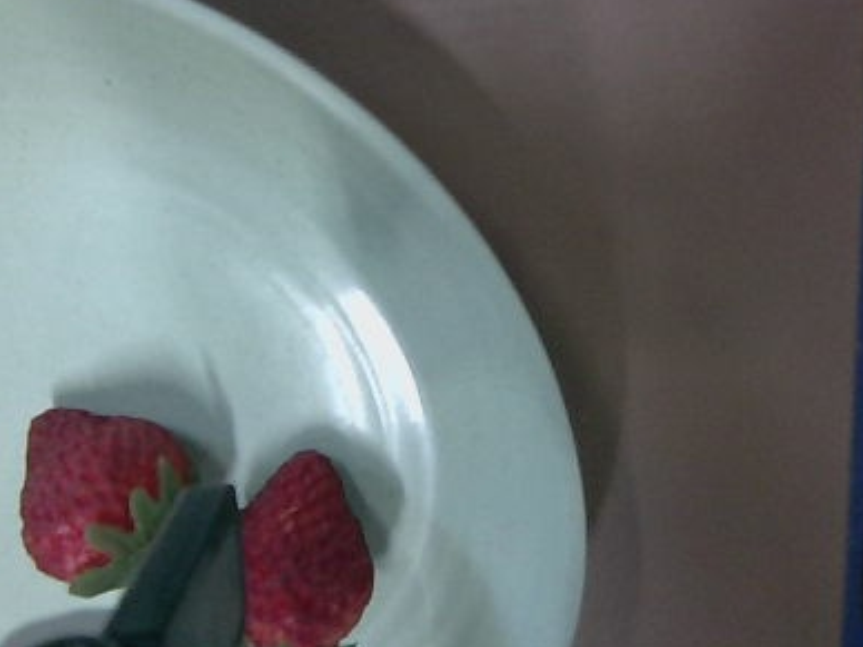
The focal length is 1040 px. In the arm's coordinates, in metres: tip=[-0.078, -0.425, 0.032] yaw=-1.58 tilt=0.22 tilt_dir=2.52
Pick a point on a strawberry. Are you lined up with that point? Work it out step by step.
Strawberry: at (303, 539)
Where the gripper would land: (564, 418)
Offset right in the image ≈ -0.045 m
Offset up in the image ≈ -0.019 m
Image right, in the arm's axes = (cos(yaw), sin(yaw)) = (cos(-1.58), sin(-1.58)) = (-0.009, -1.000)
Image up, in the arm's axes = (-sin(yaw), cos(yaw)) = (1.000, -0.009)
Move = offset right * image right + offset up * image up = -0.045 * (-0.009, -1.000) + (-0.019) * (1.000, -0.009) = (-0.019, 0.045) m
Target = tip + move = (-0.078, -0.425) + (-0.019, 0.045) = (-0.097, -0.380) m
Length of the move = sqrt((-0.019)^2 + 0.045^2) = 0.049 m
Lined up (within 0.02 m)? 0.049 >= 0.02, so no
